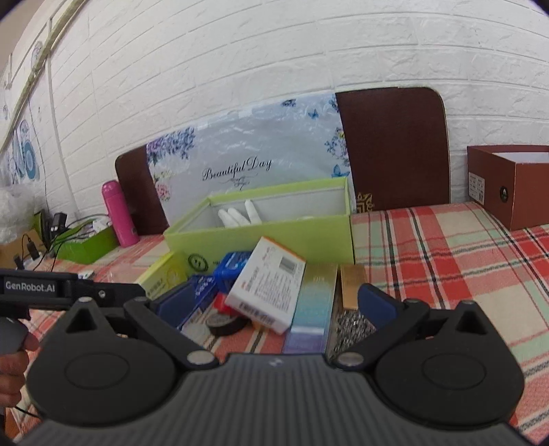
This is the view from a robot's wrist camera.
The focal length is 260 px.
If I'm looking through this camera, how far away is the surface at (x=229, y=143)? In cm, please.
52.6 cm.

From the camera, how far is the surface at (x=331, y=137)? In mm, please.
466 mm.

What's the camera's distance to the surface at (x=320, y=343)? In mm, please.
209 mm.

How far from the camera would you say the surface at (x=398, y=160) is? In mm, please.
444 mm.

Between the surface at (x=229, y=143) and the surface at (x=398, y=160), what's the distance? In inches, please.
13.8 in.

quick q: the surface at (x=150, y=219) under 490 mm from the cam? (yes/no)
No.

